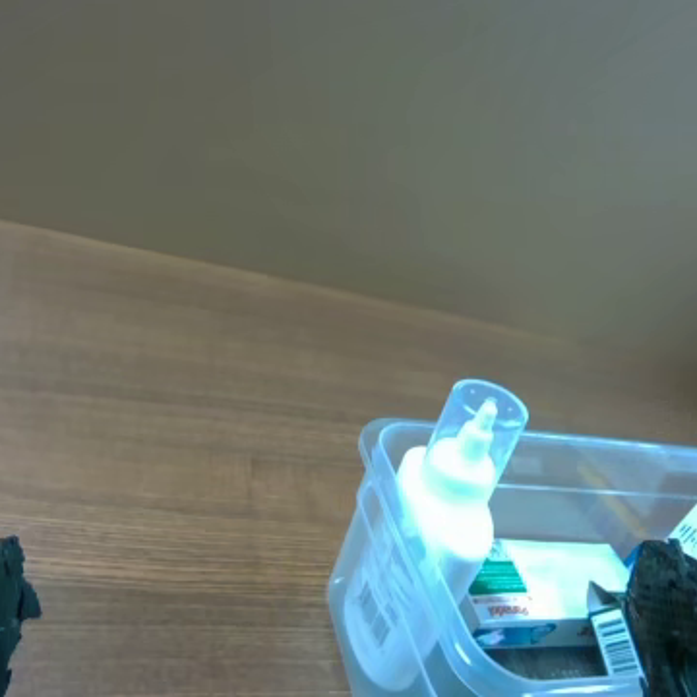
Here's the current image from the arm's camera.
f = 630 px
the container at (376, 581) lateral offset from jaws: 0.8 in right
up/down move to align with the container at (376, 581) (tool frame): 5.0 in down
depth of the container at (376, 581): 10.2 in
